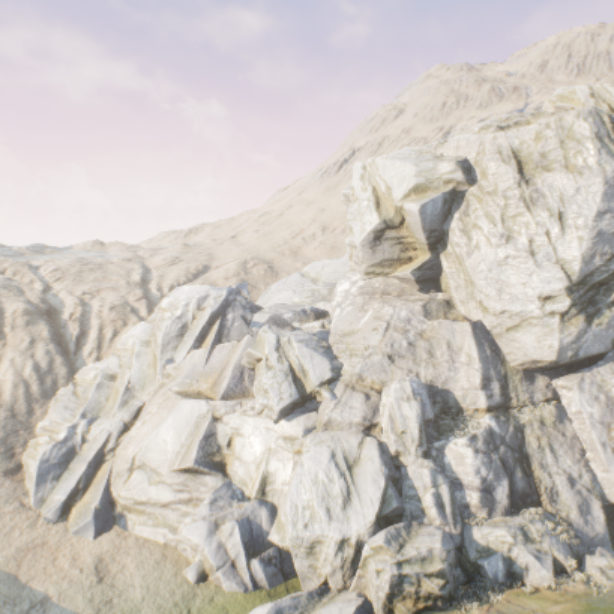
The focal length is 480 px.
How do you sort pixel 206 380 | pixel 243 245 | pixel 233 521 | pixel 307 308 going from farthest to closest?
1. pixel 243 245
2. pixel 307 308
3. pixel 206 380
4. pixel 233 521

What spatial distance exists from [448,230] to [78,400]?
25.6m

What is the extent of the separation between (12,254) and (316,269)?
4027 centimetres

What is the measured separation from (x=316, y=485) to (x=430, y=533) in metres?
5.46

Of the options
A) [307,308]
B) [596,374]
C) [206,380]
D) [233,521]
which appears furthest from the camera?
[307,308]

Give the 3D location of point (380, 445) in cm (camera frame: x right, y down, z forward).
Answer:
(373, 685, 2419)

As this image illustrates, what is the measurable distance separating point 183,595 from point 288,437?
8155 mm

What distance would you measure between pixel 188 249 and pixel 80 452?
39781 mm

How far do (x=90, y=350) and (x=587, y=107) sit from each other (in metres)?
36.8

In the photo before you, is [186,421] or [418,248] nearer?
[186,421]

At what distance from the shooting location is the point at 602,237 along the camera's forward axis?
2398 cm

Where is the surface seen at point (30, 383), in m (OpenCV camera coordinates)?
(-17.85, 4.89, 32.66)

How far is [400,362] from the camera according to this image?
27.1 metres

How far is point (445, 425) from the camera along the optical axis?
24599mm

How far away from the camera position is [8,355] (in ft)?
113

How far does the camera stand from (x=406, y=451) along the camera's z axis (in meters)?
23.3

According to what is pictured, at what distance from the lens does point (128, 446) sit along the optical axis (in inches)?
1066

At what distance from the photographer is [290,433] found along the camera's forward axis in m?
25.8

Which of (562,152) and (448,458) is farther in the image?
(562,152)

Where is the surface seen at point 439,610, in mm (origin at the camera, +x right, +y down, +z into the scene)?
(4988, 11304, 18330)

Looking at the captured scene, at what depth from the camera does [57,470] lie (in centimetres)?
2658

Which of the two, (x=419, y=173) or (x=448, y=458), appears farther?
(x=419, y=173)

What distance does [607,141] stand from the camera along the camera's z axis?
24855 mm
